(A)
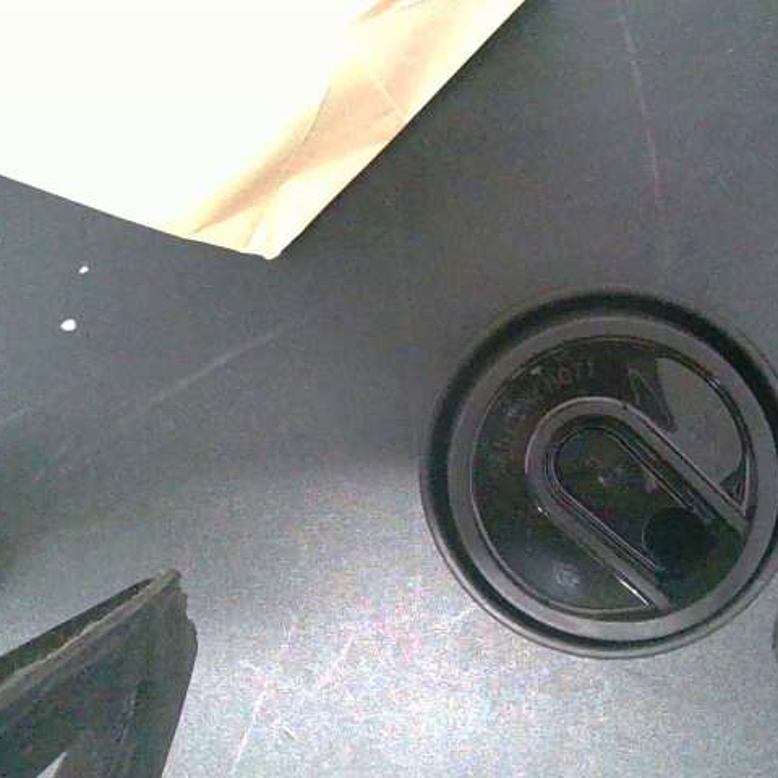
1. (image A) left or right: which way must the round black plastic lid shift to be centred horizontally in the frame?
Left.
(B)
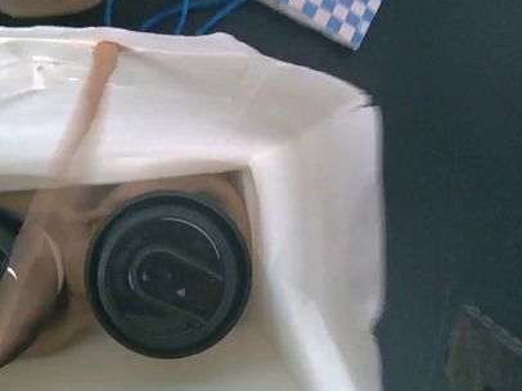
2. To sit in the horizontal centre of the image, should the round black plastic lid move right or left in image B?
Right.
